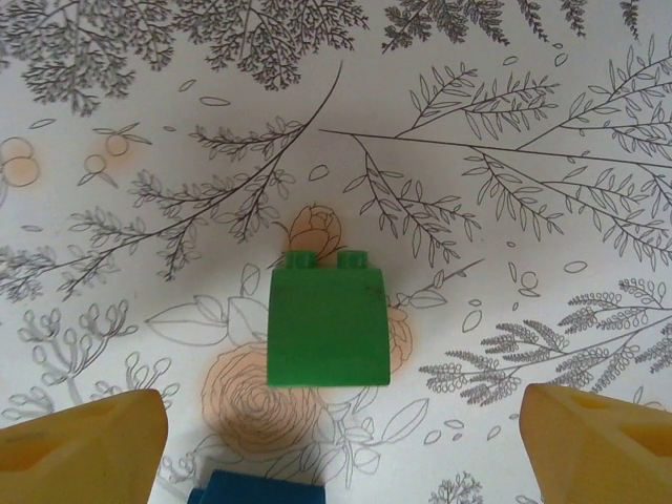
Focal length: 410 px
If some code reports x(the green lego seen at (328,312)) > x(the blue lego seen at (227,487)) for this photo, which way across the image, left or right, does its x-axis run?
right
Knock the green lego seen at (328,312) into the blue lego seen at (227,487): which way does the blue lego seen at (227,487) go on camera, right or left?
left
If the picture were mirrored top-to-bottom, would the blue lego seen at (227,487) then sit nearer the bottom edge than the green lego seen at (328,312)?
no
